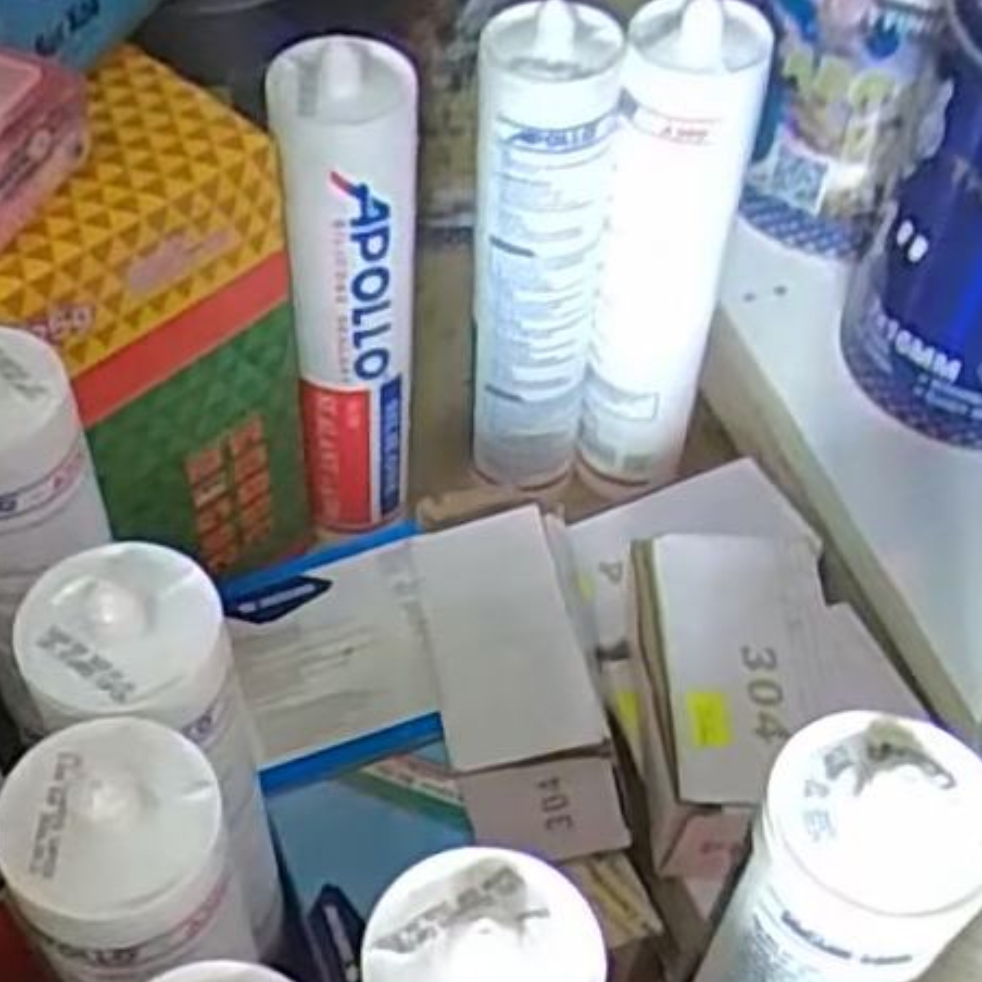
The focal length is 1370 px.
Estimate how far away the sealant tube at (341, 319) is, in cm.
51.9
